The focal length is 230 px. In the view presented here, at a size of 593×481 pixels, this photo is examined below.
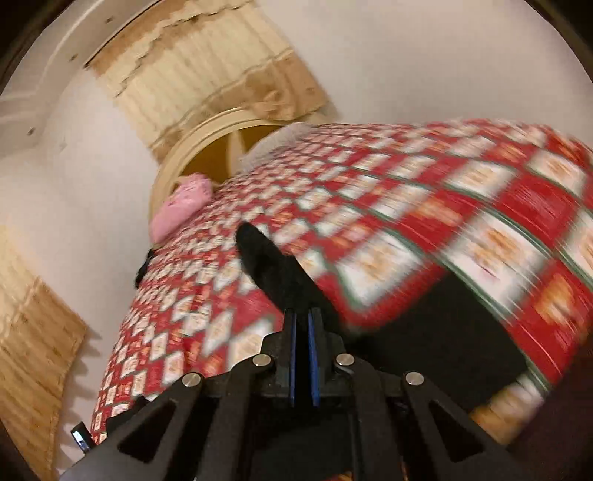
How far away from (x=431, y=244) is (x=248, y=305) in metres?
0.291

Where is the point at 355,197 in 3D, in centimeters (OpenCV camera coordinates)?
(11.9, -11.8, 45.2)

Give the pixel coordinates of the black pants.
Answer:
(267, 259)

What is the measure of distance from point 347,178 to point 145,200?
200.0cm

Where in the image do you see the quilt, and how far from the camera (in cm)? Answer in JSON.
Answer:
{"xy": [445, 192], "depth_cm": 24.6}

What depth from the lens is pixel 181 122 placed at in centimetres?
150.7

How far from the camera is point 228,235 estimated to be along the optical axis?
29.88 inches

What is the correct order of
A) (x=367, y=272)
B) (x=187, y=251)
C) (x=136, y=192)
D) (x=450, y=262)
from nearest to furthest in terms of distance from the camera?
1. (x=450, y=262)
2. (x=367, y=272)
3. (x=187, y=251)
4. (x=136, y=192)

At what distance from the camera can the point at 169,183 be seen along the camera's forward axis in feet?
5.550

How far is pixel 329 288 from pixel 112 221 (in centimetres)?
243.8

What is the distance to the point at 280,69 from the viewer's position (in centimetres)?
140.9

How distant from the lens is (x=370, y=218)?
1.098 ft

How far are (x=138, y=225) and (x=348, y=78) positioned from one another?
7.771 ft

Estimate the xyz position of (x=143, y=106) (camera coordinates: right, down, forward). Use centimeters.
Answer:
(-135.4, -129.4, 132.3)

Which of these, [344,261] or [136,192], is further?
[136,192]

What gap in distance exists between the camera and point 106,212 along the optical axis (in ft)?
5.454

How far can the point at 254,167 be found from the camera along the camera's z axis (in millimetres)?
1455

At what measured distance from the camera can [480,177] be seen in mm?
211
